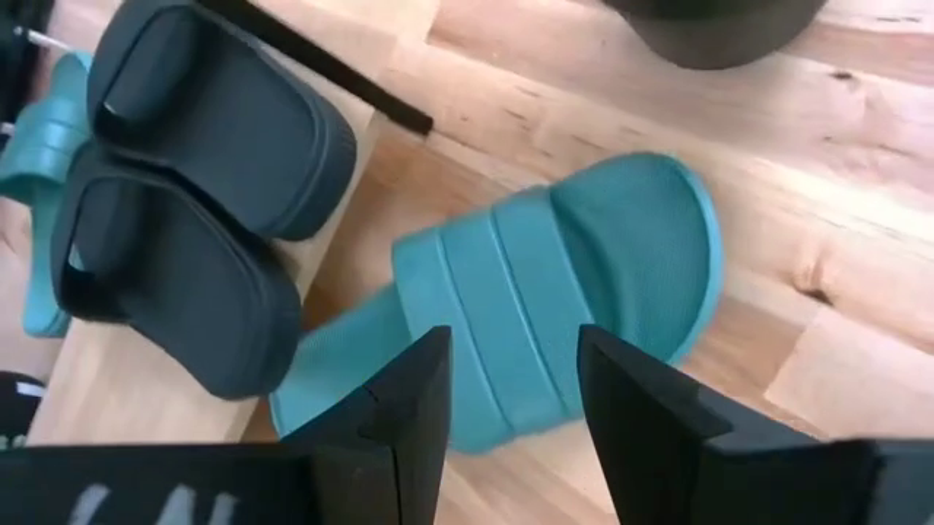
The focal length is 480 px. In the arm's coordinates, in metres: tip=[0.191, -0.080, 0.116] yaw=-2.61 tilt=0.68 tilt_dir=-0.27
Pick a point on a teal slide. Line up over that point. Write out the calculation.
Teal slide: pixel (540, 312)
Going straight down, the gripper lands at: (634, 328)
Error right in the picture ≈ -0.025 m
Error up in the picture ≈ 0.008 m
Picture right, in the arm's axes = (cos(yaw), sin(yaw)) = (cos(-2.61), sin(-2.61)) = (-0.862, -0.507)
Picture up, in the arm's axes = (-sin(yaw), cos(yaw)) = (0.507, -0.862)
Move = error right × picture right + error up × picture up = -0.025 × (-0.862, -0.507) + 0.008 × (0.507, -0.862) = (0.026, 0.006) m
Goal = tip + move = (0.191, -0.080) + (0.026, 0.006) = (0.217, -0.074) m
Length of the move = √(0.026² + 0.006²) = 0.027 m
Lined up before the move (within 0.02 m)? 0.027 ≥ 0.02, so no
